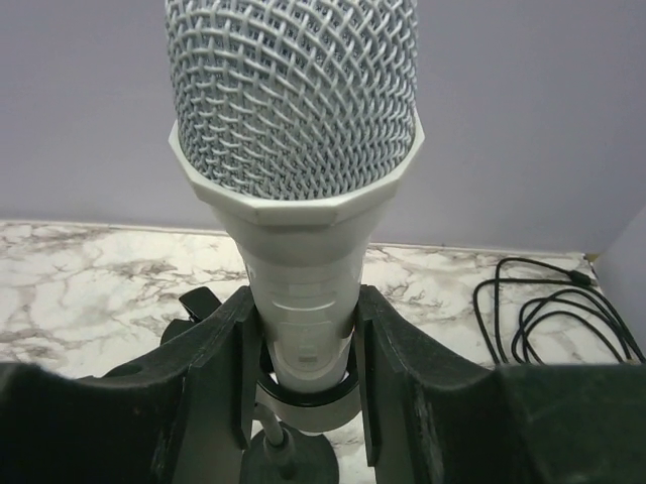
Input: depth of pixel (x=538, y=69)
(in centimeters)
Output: 44.0
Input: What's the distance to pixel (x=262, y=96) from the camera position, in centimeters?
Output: 6.1
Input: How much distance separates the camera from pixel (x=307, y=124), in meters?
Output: 0.064
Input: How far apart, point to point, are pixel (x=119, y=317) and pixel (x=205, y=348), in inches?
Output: 20.8
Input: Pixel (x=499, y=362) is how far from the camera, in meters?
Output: 0.529
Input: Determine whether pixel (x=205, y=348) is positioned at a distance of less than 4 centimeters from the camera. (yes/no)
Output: No
